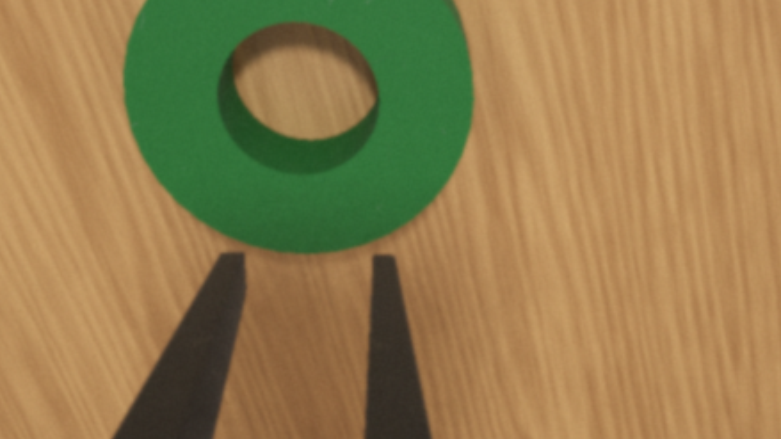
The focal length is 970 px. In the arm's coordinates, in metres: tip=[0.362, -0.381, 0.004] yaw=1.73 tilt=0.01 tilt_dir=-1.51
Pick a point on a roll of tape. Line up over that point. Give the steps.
Roll of tape: at (262, 162)
Going straight down, the gripper lands at: (348, 58)
Gap right in the picture ≈ -0.017 m
Gap up in the picture ≈ -0.017 m
Picture right, in the arm's axes = (cos(yaw), sin(yaw)) = (cos(1.73), sin(1.73)) = (-0.159, 0.987)
Picture up, in the arm's axes = (-sin(yaw), cos(yaw)) = (-0.987, -0.159)
Move = gap right × picture right + gap up × picture up = -0.017 × (-0.159, 0.987) + (-0.017) × (-0.987, -0.159) = (0.019, -0.014) m
New position = tip + move = (0.362, -0.381) + (0.019, -0.014) = (0.381, -0.395) m
Distance to move = √(0.019² + (-0.014)²) = 0.024 m
Lined up before moving (within 0.02 m)? 0.024 ≥ 0.02, so no
